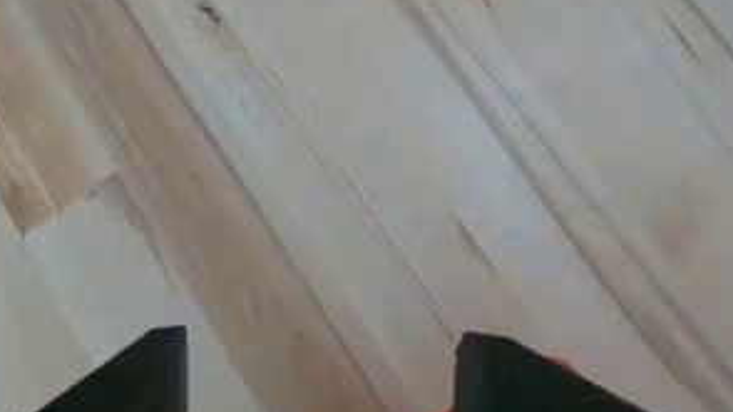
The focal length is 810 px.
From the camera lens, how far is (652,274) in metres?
0.258

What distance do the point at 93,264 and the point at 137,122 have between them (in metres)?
0.053

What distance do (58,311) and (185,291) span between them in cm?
4.8

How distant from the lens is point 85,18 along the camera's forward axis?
290 millimetres

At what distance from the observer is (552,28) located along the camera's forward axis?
273 millimetres

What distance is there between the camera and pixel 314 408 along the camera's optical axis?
26.1 centimetres

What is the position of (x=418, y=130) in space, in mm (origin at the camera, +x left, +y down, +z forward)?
(-16, -25, 272)

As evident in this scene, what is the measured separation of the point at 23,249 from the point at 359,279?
122 mm

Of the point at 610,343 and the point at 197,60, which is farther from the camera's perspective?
the point at 197,60

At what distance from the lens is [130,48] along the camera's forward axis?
11.27 inches

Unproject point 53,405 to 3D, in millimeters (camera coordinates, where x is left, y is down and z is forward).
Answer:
(31, 20, 77)

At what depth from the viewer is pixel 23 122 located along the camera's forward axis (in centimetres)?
28.6

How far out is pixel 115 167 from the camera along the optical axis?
280 millimetres

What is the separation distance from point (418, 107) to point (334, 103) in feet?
0.092

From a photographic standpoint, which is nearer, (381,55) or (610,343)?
(610,343)

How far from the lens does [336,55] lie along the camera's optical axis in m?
0.278

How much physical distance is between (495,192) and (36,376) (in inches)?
6.66

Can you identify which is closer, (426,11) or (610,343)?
(610,343)

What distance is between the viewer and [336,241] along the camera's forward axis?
0.881 ft

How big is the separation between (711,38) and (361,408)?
15.8 centimetres

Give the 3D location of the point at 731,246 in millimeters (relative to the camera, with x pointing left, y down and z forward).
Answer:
(-106, 12, 258)
